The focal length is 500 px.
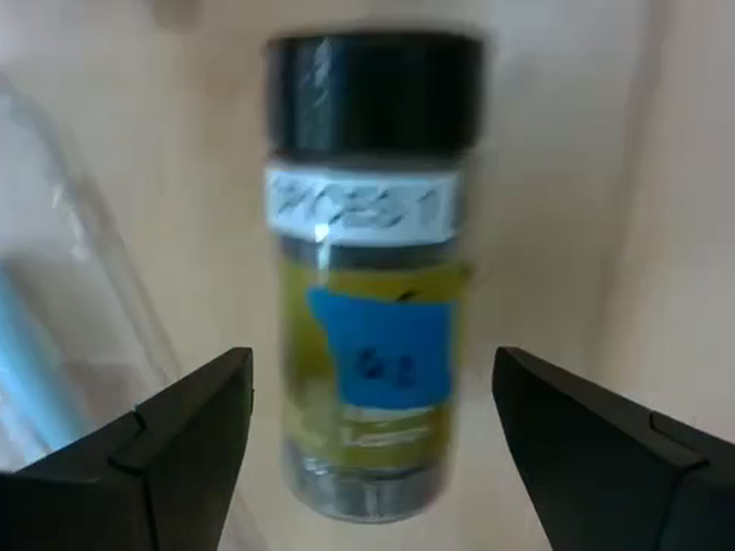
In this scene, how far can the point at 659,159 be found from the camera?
128 millimetres

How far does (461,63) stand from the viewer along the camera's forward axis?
0.085 meters

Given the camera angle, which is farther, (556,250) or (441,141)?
(556,250)

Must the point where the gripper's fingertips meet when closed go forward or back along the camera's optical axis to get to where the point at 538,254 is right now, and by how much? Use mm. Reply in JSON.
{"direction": "forward", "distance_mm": 27}

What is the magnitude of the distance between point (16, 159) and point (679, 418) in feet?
0.672

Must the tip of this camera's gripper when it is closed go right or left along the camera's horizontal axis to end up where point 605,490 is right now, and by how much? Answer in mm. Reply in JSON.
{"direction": "right", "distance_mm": 32}

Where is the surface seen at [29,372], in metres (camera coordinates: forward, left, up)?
(0.146, 0.105, -0.030)

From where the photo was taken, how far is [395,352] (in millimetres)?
97

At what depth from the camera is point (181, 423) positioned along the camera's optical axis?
6.7cm

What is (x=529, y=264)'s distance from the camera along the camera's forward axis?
137 millimetres

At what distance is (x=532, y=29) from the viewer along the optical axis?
118mm

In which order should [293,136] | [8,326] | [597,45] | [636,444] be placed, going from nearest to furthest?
[636,444]
[293,136]
[597,45]
[8,326]

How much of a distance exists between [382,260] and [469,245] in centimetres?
5.2

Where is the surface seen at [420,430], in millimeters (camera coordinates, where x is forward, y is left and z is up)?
(105, -11, -33)

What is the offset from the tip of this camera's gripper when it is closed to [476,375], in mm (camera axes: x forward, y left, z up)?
(40, -30, -10)

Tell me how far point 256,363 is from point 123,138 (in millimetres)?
74

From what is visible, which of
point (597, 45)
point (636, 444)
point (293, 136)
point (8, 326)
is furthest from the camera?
point (8, 326)

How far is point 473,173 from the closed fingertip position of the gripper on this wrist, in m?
0.056

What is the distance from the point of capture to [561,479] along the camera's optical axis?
8.4 centimetres

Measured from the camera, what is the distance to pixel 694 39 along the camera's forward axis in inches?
4.66

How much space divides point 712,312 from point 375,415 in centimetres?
10.3

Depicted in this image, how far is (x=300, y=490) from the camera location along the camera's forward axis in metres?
0.116

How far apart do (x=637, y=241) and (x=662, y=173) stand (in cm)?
1.8

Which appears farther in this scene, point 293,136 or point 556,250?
point 556,250

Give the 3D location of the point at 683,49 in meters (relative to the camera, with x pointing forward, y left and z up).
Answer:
(0.119, -0.073, 0.052)

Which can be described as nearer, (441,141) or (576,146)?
(441,141)

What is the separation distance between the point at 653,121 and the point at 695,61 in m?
0.015
